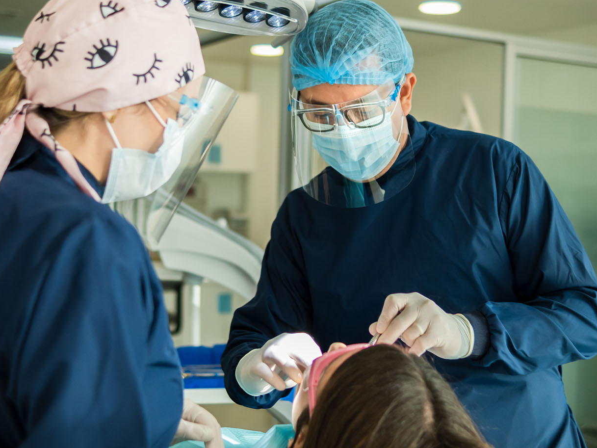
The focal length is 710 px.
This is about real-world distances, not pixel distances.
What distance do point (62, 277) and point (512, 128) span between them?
9.47 ft

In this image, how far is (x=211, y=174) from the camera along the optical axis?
20.5ft

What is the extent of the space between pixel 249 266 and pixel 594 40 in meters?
3.41

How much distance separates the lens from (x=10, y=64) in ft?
2.77

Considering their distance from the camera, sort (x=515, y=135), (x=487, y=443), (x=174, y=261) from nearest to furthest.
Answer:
(x=487, y=443) < (x=174, y=261) < (x=515, y=135)

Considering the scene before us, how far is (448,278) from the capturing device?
1221 millimetres

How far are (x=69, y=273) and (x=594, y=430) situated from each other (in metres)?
3.48

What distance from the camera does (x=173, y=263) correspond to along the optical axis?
219 cm

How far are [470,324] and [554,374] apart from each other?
0.90ft

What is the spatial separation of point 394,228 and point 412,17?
11.7ft

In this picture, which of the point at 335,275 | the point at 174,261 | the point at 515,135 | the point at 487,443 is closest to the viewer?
the point at 487,443

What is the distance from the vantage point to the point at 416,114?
218 inches

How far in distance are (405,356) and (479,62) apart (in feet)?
14.9

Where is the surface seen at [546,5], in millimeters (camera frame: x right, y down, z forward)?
(1420, -1252, 4106)

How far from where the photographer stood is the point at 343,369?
0.84 metres

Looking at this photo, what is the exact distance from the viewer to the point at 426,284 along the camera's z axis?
123cm

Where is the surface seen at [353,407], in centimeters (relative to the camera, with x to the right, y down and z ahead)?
(6, 20, 79)

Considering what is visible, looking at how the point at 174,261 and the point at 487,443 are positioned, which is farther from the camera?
the point at 174,261

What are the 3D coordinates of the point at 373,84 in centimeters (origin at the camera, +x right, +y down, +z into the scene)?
(13, -24, 124)

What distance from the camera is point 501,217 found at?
4.00 ft

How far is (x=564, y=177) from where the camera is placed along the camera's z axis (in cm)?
335

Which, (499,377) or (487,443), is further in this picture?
(499,377)

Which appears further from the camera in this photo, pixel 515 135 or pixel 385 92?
pixel 515 135
